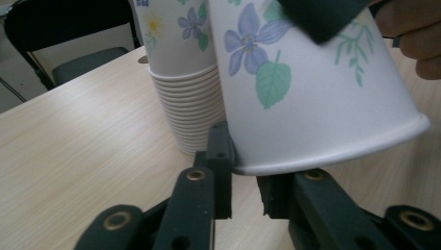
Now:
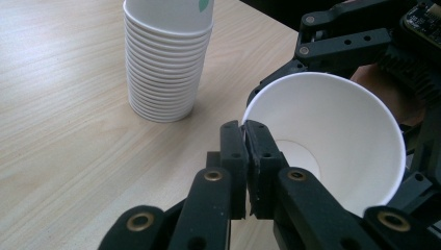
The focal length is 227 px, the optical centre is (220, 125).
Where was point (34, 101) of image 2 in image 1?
[108, 159]
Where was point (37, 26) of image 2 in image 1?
[109, 103]
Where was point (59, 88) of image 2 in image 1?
[124, 145]
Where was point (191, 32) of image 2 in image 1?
[202, 71]
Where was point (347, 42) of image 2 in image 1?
moved
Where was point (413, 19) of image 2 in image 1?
out of view
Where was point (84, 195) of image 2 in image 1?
hidden
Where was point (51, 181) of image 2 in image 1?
hidden
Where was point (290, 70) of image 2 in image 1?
moved
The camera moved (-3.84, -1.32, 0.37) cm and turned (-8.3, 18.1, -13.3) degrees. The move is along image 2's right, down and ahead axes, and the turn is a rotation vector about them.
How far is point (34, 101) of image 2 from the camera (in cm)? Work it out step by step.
Same point in image 1: (108, 159)
Lens distortion: small
With the camera's turn undone = (108, 159) rotated by (8.3, -18.1, 13.3) degrees = (-3, 87)
Disparity in x = -3 − 34 = -37 px
Pixels from centre = -3 − 220 = -223 px
Depth = (focal length × move right − pixels from centre × move ahead) ÷ disparity = (227 × (-3.84) − (-223) × 0.37) ÷ (-37) = (-871.68 − (-82.51)) ÷ (-37) = -789.17 ÷ (-37) = 21.3 cm
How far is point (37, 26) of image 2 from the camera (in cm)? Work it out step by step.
Same point in image 1: (109, 103)
Lens distortion: small
With the camera's turn undone = (109, 103) rotated by (8.3, -18.1, 13.3) degrees = (9, 16)
Disparity in x = 9 − 37 = -28 px
Pixels from centre = 9 − 220 = -211 px
Depth = (focal length × move right − pixels from centre × move ahead) ÷ disparity = (227 × (-3.84) − (-211) × 0.37) ÷ (-28) = (-871.68 − (-78.07)) ÷ (-28) = -793.61 ÷ (-28) = 28.3 cm
